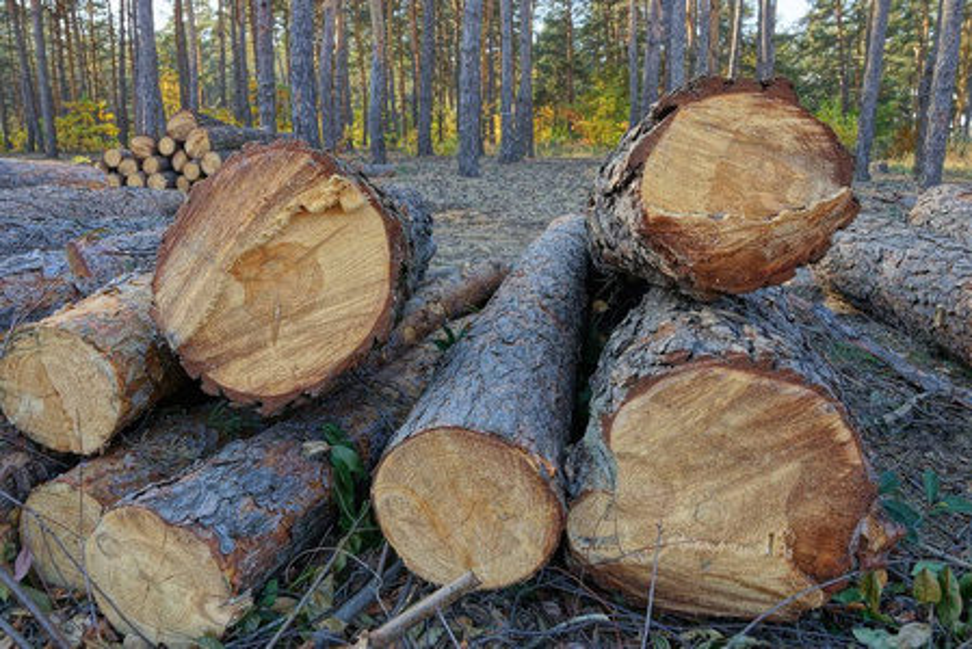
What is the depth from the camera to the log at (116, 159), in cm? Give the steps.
Opposite edges: (102, 157), (131, 157)
Physical span across the view ~ 38.0 cm
Span in pixels = 131 - 102 = 29 px
Focal length ~ 660 px
Distance from the camera = focal length * physical span / span in pixels = 660 * 38.0 / 29 = 864.8 cm
